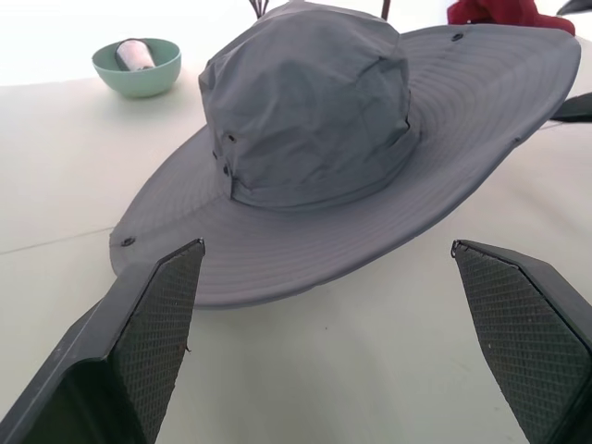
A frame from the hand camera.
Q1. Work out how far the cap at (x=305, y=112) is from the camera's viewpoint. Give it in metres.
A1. 0.218 meters, roughly.

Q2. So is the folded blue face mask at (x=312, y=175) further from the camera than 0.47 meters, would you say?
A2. I can't see the folded blue face mask here.

